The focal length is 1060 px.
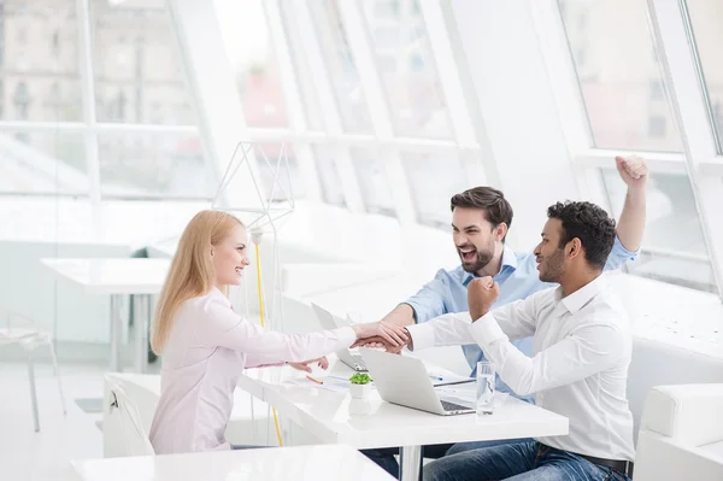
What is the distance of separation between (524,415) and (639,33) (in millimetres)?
2933

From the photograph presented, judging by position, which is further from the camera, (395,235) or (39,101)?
(395,235)

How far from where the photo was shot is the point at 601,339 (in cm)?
296

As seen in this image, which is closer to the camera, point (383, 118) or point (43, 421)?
point (43, 421)

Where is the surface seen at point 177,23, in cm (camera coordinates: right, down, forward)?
(-145, -172, 842)

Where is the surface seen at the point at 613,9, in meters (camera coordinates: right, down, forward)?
(1.26, -1.16, 5.32)

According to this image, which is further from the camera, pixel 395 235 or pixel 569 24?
pixel 395 235

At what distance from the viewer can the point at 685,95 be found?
4480 mm

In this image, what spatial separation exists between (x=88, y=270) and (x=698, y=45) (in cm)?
343

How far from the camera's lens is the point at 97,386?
249 inches

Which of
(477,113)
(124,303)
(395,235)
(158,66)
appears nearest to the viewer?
(477,113)

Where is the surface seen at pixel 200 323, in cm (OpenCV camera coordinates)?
(-45, 23, 298)

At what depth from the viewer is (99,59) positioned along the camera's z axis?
9094mm

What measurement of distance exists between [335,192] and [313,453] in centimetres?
805

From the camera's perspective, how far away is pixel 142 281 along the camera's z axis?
561 cm

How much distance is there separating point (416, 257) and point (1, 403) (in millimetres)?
2652

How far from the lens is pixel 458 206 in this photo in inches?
144

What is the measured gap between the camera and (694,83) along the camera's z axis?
14.7 ft

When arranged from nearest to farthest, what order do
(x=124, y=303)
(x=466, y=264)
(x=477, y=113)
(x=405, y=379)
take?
(x=405, y=379)
(x=466, y=264)
(x=477, y=113)
(x=124, y=303)

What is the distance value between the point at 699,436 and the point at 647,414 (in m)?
0.17

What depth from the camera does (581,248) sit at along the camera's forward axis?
312 cm

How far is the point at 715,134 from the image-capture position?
4609 mm

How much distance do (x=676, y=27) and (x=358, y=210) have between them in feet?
17.5
